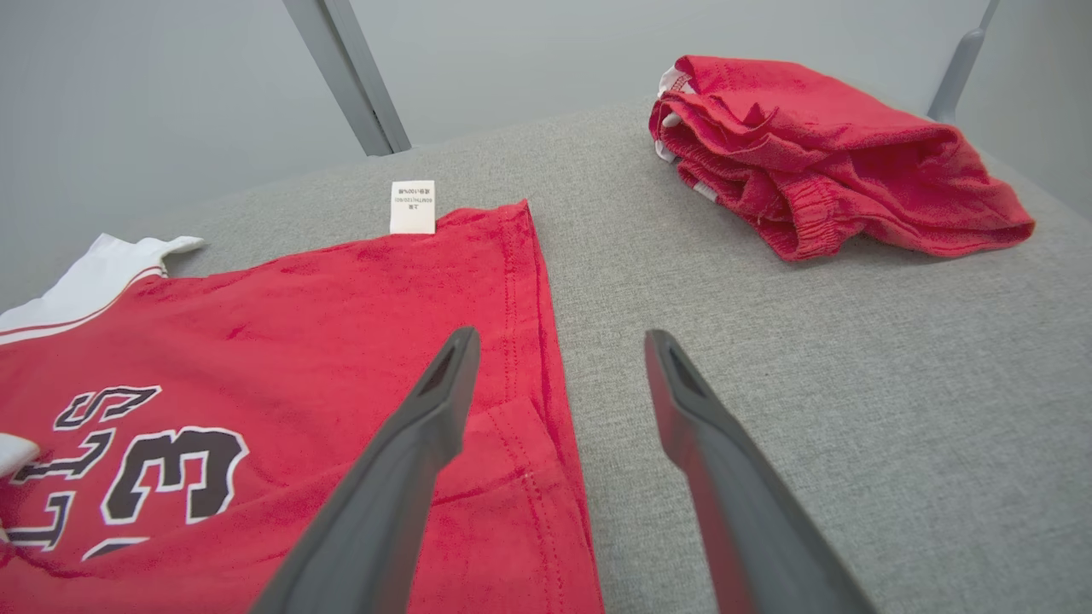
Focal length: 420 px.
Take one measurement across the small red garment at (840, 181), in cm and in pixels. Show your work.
Physical size ≈ 19.4 cm
Opposite edges: (655, 106), (1003, 247)
Size in the image = √((1003 − 655)² + (247 − 106)²) = 375 px
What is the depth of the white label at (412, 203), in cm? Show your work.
Physical size ≈ 3.1 cm
Opposite edges: (412, 181), (412, 233)
Size in the image = 233 − 181 = 52 px
Depth = focal length × physical size ÷ size in the image = 420 × 3.1 ÷ 52 = 25.0 cm
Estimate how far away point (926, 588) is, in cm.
12.6
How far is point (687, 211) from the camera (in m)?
0.25
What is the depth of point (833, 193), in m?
0.19
